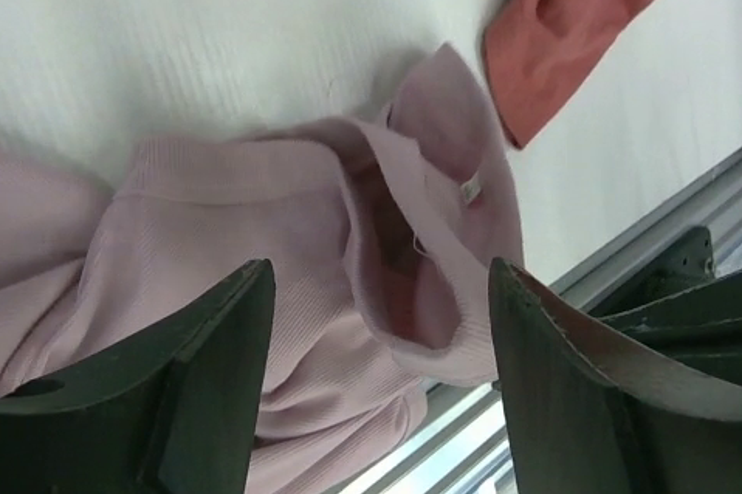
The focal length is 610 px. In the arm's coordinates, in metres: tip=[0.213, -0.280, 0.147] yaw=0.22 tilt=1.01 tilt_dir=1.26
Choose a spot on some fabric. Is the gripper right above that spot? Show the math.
Fabric: at (259, 240)
Where the gripper would land: (198, 231)
Error right in the image ≈ 0.025 m
Error up in the image ≈ -0.006 m
Image right, in the arm's axes = (cos(yaw), sin(yaw)) = (cos(0.22), sin(0.22)) = (0.976, 0.218)
Image up, in the arm's axes = (-sin(yaw), cos(yaw)) = (-0.218, 0.976)
Move = error right × image right + error up × image up = 0.025 × (0.976, 0.218) + (-0.006) × (-0.218, 0.976) = (0.026, 0.000) m
Target = tip + move = (0.213, -0.280) + (0.026, 0.000) = (0.239, -0.280) m
Length of the move = √(0.026² + 0.000²) = 0.026 m
Lined up (within 0.02 m)? 0.026 ≥ 0.02, so no
